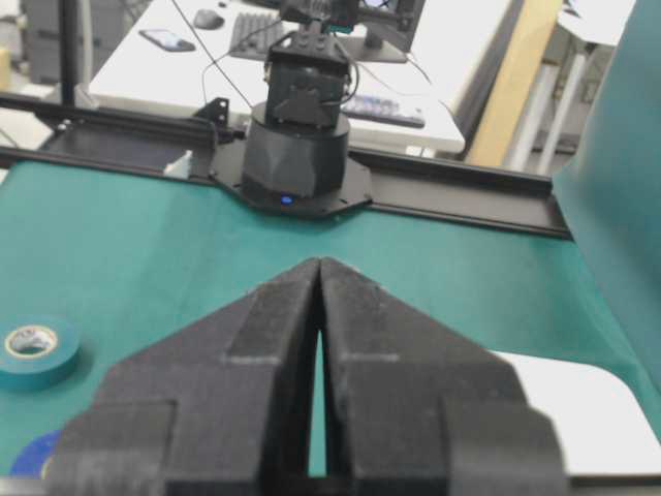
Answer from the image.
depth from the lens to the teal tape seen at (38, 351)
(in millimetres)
Around 511 millimetres.
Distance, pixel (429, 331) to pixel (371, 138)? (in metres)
About 1.084 metres apart.
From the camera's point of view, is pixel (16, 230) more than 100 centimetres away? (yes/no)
no
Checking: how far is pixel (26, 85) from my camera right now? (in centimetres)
It's about 278.0 centimetres away.
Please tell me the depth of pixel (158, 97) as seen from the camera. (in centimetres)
Estimated at 101.7 centimetres.
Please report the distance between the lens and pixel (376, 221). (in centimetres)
About 79.7 centimetres.
